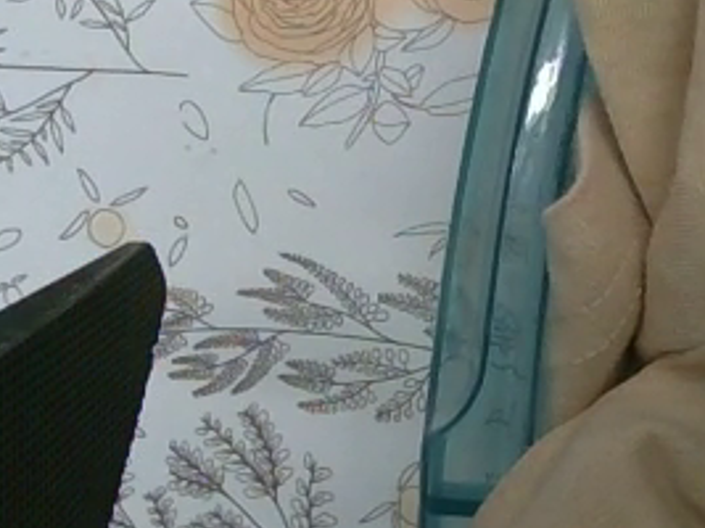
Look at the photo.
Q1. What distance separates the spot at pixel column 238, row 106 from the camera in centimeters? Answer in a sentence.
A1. It's 25.1 centimetres away.

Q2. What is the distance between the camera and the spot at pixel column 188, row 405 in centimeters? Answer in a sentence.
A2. I'd estimate 25.5 centimetres.

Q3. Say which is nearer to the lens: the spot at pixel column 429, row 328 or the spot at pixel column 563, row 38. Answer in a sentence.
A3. The spot at pixel column 563, row 38 is closer to the camera.

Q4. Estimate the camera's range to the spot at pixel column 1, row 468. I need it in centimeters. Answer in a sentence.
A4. It's roughly 10.6 centimetres from the lens.

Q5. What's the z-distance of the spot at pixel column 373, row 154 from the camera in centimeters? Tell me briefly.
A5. Approximately 24.5 centimetres.

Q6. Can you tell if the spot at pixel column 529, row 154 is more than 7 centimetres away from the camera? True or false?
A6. true

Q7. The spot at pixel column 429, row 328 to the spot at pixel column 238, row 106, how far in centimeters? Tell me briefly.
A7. 7.0 centimetres or so.

